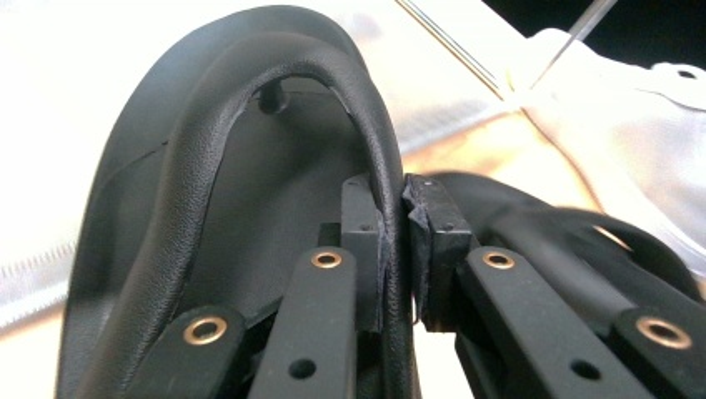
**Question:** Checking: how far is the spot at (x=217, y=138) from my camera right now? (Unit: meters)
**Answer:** Roughly 0.086 meters.

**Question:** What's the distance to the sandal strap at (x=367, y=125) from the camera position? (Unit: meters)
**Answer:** Roughly 0.095 meters.

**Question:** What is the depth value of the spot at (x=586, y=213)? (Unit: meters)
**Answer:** Roughly 0.221 meters.

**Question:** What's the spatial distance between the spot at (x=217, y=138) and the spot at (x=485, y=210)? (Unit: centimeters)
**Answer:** Roughly 19.5 centimeters.

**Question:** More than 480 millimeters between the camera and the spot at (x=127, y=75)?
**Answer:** No.

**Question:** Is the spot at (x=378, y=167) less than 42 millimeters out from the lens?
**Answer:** No.

